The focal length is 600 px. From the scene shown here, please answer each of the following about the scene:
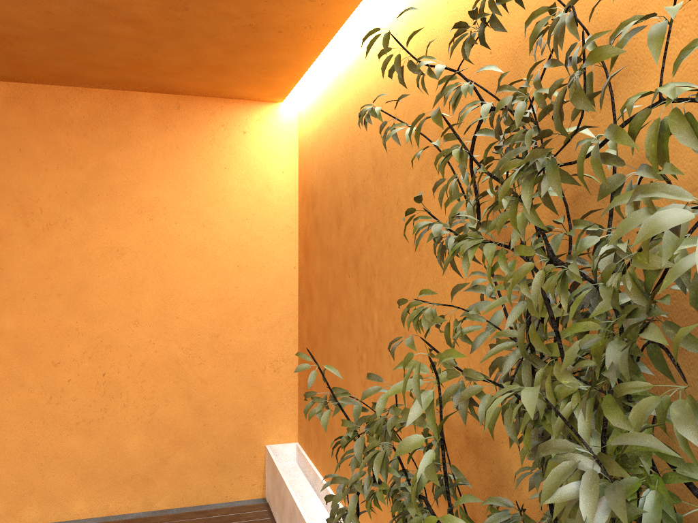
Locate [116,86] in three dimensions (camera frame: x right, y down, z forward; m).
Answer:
(-1.59, -1.20, 4.14)

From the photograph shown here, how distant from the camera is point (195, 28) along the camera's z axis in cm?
307

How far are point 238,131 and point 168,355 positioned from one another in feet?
5.65

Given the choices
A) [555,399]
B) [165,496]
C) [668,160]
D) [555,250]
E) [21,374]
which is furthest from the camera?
[165,496]

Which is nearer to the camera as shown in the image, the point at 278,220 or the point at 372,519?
the point at 372,519

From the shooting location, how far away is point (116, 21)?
2.98 meters

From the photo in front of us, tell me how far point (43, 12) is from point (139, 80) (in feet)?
3.72

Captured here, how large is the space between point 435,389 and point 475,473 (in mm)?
373

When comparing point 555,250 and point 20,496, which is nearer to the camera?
point 555,250

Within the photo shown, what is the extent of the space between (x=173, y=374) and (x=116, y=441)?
596mm

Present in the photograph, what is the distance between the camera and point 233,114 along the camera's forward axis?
4479mm

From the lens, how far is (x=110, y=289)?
167 inches

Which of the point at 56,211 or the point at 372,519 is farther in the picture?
the point at 56,211

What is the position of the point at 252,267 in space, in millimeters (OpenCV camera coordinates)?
(-723, 43, 4532)

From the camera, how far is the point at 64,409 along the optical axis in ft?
13.7

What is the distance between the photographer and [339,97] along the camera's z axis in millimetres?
3544

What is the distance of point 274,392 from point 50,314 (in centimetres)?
167

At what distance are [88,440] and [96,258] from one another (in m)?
1.27

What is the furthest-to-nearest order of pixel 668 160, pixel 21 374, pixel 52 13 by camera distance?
pixel 21 374, pixel 52 13, pixel 668 160

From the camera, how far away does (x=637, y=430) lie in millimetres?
769

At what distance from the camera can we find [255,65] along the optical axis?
3.67 metres

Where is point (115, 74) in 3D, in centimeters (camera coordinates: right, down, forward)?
(-150, -120, 387)

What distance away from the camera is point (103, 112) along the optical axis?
4.22m
